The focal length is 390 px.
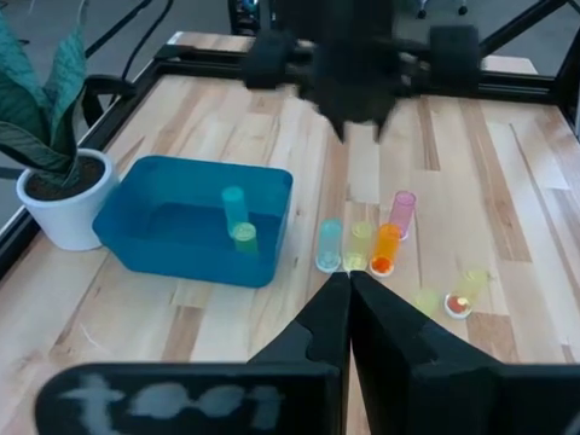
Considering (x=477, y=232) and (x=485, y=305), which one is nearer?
(x=485, y=305)

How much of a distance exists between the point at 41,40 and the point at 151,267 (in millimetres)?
3151

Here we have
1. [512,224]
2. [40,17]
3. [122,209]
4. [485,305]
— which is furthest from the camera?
[40,17]

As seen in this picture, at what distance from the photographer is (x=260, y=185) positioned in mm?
457

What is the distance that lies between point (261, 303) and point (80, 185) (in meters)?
0.235

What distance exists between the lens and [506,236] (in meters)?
0.458

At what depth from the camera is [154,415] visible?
36mm

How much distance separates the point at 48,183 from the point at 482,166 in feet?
1.795

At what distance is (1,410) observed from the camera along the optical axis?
0.336 m

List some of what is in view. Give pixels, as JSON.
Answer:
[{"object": "teal-blue basket", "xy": [169, 236]}]

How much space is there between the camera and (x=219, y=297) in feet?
1.338

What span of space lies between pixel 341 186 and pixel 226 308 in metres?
0.226

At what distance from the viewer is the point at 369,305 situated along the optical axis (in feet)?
0.266

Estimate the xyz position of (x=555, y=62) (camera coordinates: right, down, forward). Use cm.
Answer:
(169.0, -99.1, 236.9)

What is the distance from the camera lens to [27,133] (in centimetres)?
34.5

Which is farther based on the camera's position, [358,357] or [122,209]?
[122,209]

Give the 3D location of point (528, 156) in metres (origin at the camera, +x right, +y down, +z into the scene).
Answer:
(0.361, -0.092, 0.566)

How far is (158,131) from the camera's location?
61.6cm
